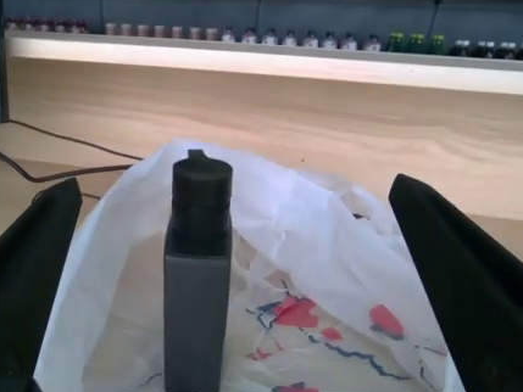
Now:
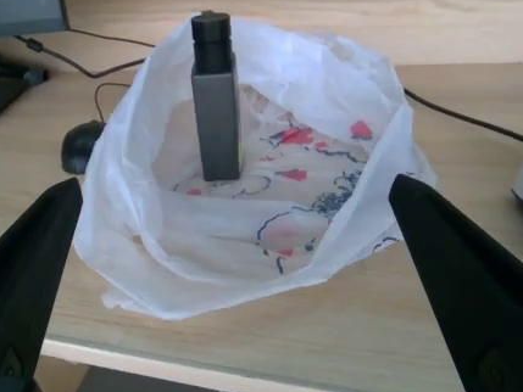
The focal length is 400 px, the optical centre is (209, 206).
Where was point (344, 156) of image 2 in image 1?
[366, 361]
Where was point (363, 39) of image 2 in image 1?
[362, 173]
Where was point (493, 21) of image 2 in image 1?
[504, 175]
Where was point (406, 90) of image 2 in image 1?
hidden
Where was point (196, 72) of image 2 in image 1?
[173, 247]
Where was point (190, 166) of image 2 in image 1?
[147, 355]
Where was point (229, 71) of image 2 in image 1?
[221, 252]
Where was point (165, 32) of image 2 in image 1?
[132, 132]
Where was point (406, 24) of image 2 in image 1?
[410, 164]
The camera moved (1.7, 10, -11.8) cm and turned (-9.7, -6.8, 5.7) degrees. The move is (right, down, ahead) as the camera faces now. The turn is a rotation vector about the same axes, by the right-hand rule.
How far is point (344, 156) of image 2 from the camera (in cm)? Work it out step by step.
Match in image 1: (366, 361)
Lens distortion: small
Corrected for the turn = (366, 361) rotated by (9.7, 6.8, -5.7) degrees = (426, 275)
Shift in y = 275 - 156 = 119 px
Pixels from centre = 275 - 206 = 69 px
Depth = (focal length · move down - pixels from centre · move ahead) / shift = (400 · 10 - 69 · (-11.8)) / 119 = (4000 - (-814.2)) / 119 = 4814.2 / 119 = 40.5 cm
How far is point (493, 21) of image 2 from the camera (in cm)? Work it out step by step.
Match in image 1: (504, 175)
Lens distortion: small
Corrected for the turn = (504, 175) rotated by (9.7, 6.8, -5.7) degrees = (589, 62)
Shift in x = 589 - 493 = 96 px
Pixels from centre = 589 - 209 = 380 px
Depth = (focal length · move right - pixels from centre · move ahead) / shift = (400 · 1.7 - 380 · (-11.8)) / 96 = (680 - (-4484)) / 96 = 5164 / 96 = 53.8 cm
